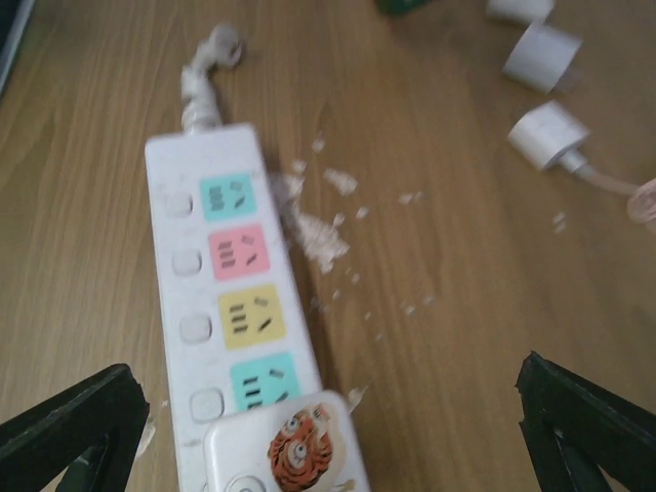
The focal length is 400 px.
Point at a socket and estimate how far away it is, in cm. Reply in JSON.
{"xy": [210, 256], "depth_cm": 24.4}
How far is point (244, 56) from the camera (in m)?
0.371
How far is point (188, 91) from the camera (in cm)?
31.1
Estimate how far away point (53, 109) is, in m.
0.324
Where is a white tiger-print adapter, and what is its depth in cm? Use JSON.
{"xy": [291, 446], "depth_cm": 14.7}
